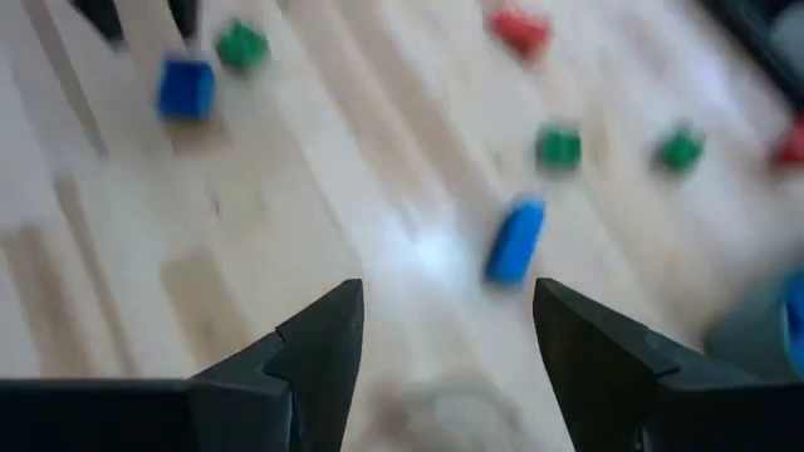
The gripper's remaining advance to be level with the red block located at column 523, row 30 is 31.7 cm.
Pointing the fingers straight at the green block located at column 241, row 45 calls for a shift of 14.7 cm to the left and 7.9 cm up.
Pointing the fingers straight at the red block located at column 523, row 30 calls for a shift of 9.6 cm to the right and 9.5 cm up.
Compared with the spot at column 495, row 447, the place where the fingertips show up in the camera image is higher.
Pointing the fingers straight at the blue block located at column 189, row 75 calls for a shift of 18.3 cm to the left and 5.6 cm up.
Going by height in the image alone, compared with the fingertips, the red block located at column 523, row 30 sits higher.
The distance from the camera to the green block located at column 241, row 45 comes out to 33.5 cm.
